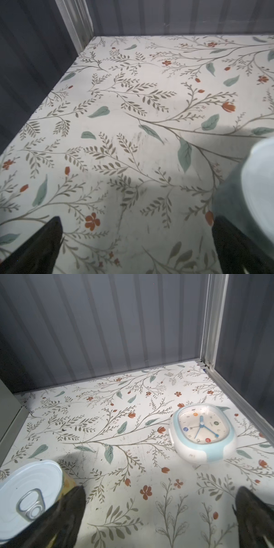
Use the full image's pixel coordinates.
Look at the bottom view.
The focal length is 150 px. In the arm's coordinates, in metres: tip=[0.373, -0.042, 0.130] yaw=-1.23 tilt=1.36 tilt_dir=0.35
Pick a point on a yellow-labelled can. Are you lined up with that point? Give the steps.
Yellow-labelled can: at (22, 499)
Spot straight below the gripper: (165, 546)
Gap right in the picture ≈ -0.143 m
Gap up in the picture ≈ 0.027 m
Picture right, in the arm's axes = (cos(yaw), sin(yaw)) = (cos(-1.23), sin(-1.23)) = (0.334, -0.942)
Picture up, in the arm's axes = (-sin(yaw), cos(yaw)) = (0.942, 0.334)
Move = gap right * picture right + gap up * picture up = -0.143 * (0.334, -0.942) + 0.027 * (0.942, 0.334) = (-0.022, 0.144) m
Goal = tip + move = (0.373, -0.042) + (-0.022, 0.144) = (0.351, 0.102) m
Distance to move = sqrt((-0.022)^2 + 0.144^2) = 0.146 m
Lined up (within 0.02 m)? 0.146 >= 0.02, so no
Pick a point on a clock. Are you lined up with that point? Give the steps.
Clock: at (203, 430)
Spot straight below the gripper: (165, 546)
Gap right in the picture ≈ 0.068 m
Gap up in the picture ≈ 0.126 m
Picture right, in the arm's axes = (cos(yaw), sin(yaw)) = (cos(-1.23), sin(-1.23)) = (0.334, -0.942)
Picture up, in the arm's axes = (-sin(yaw), cos(yaw)) = (0.942, 0.334)
Move = gap right * picture right + gap up * picture up = 0.068 * (0.334, -0.942) + 0.126 * (0.942, 0.334) = (0.141, -0.022) m
Goal = tip + move = (0.373, -0.042) + (0.141, -0.022) = (0.514, -0.064) m
Distance to move = sqrt(0.141^2 + (-0.022)^2) = 0.143 m
Lined up (within 0.02 m)? 0.143 >= 0.02, so no
